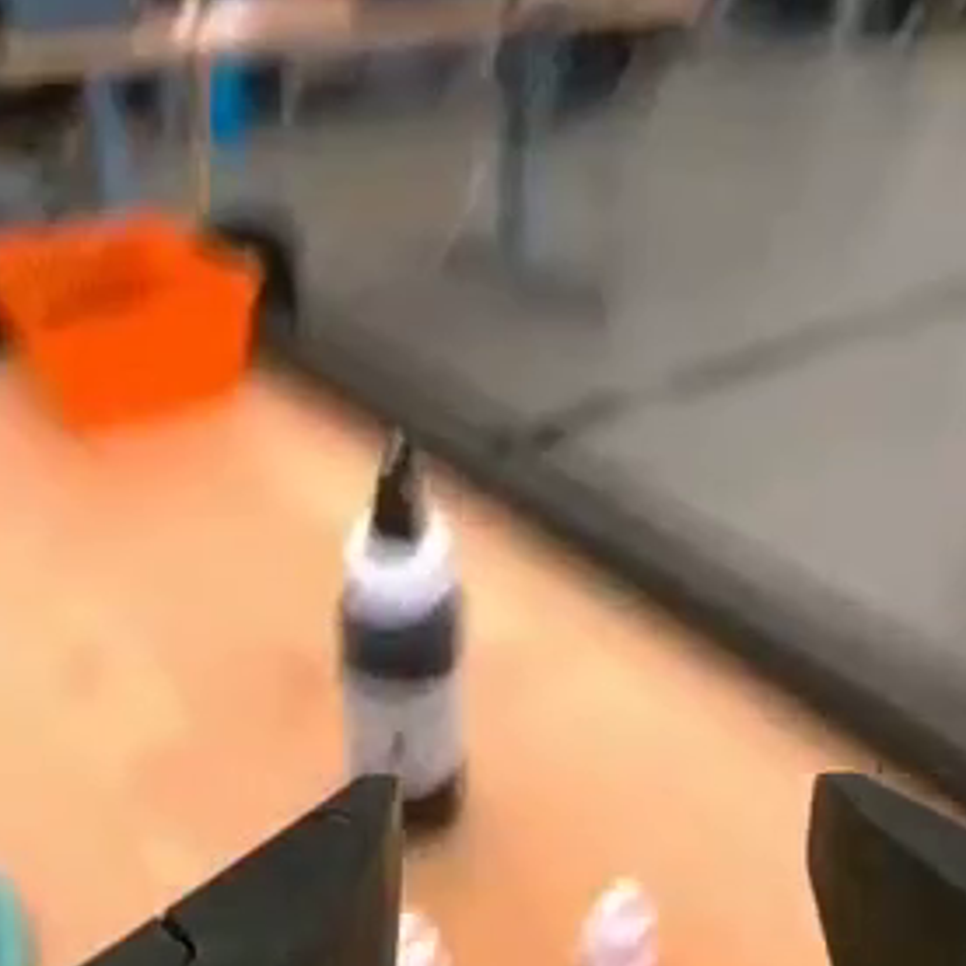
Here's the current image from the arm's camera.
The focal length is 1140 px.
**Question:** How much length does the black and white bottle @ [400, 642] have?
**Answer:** about 107 mm

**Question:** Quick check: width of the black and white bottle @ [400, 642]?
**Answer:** about 31 mm

